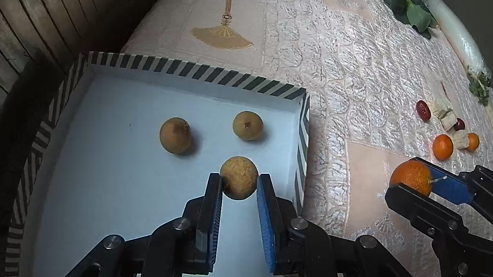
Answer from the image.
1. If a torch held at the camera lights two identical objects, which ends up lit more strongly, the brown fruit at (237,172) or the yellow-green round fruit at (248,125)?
the brown fruit
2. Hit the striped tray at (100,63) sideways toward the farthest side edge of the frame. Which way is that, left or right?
right
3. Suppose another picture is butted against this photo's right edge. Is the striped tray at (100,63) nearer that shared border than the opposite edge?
no
